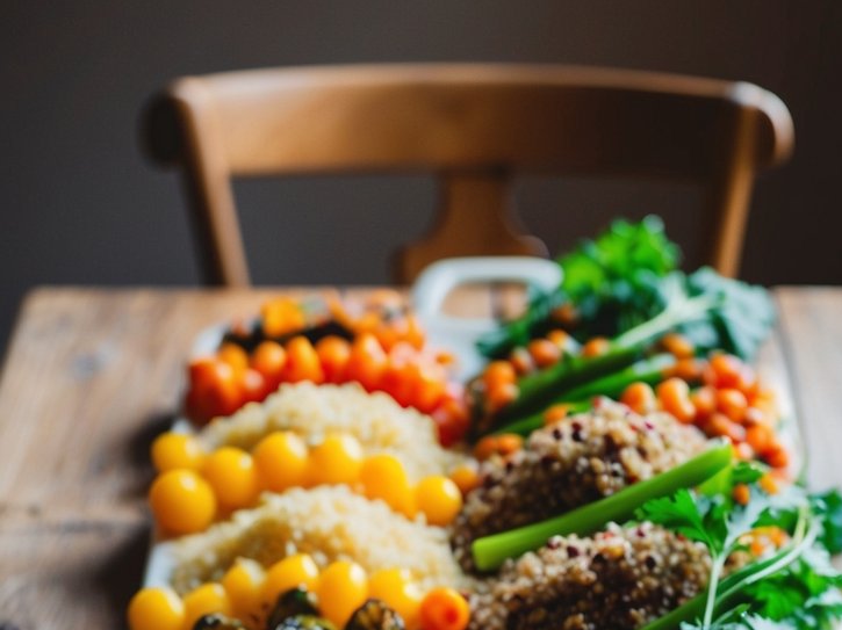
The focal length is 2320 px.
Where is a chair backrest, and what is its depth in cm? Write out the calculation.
Location: (466, 144)
Opposite edges: (150, 144), (787, 144)
Size in the image = 787 - 150 = 637 px
True size ~ 38.8 cm
Depth = focal length * true size / size in the image = 2320 * 38.8 / 637 = 141.3 cm
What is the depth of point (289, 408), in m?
1.149
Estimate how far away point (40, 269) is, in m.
1.879
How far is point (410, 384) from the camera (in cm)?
120.4
